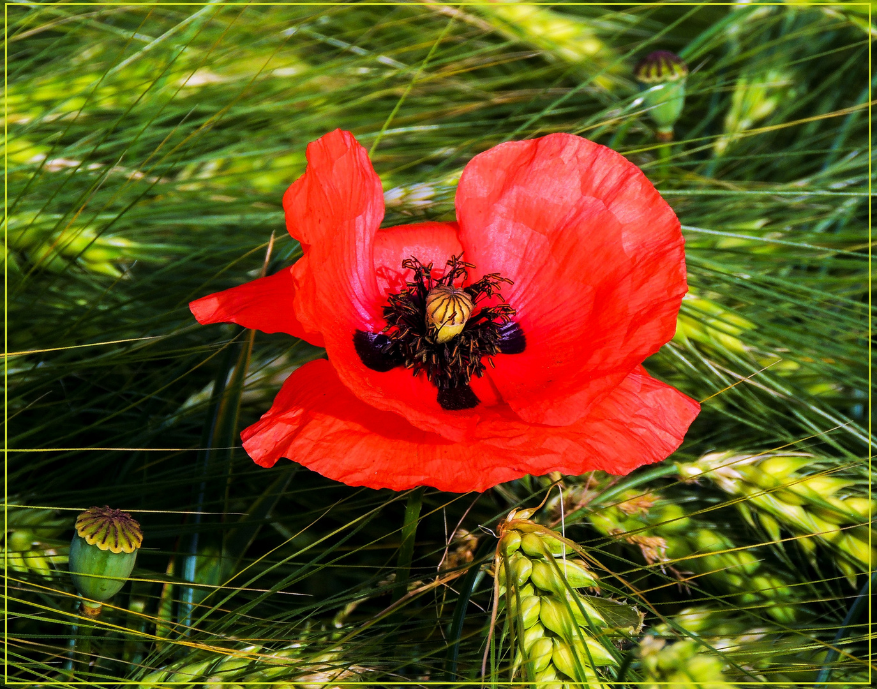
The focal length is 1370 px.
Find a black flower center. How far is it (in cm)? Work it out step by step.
Position in the image: (427, 337)
Edges: (355, 347), (513, 314)
Size in pixels = √((513 − 355)² + (347 − 314)²) = 161 px
Real size ≈ 2.7 cm
Distance = focal length × real size ÷ size in pixels = 1370 × 2.7 ÷ 161 = 23.0 cm
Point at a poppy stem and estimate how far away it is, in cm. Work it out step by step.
Position in the image: (408, 541)
Edges: (397, 600), (417, 488)
Size in pixels = √((417 − 397)² + (600 − 488)²) = 114 px
Real size ≈ 1.7 cm
Distance = focal length × real size ÷ size in pixels = 1370 × 1.7 ÷ 114 = 20.4 cm
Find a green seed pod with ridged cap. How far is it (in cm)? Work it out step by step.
Position in the image: (103, 554)
Edges: (89, 614), (113, 510)
Size in pixels = √((113 − 89)² + (614 − 510)²) = 107 px
Real size ≈ 1.6 cm
Distance = focal length × real size ÷ size in pixels = 1370 × 1.6 ÷ 107 = 20.5 cm
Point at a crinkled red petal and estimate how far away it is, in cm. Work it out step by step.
Position in the image: (466, 464)
Edges: (241, 436), (683, 433)
Size in pixels = √((683 − 241)² + (436 − 433)²) = 442 px
Real size ≈ 6.3 cm
Distance = focal length × real size ÷ size in pixels = 1370 × 6.3 ÷ 442 = 19.5 cm
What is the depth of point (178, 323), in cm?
26.7
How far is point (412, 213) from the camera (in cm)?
26.1
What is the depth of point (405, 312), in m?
0.227
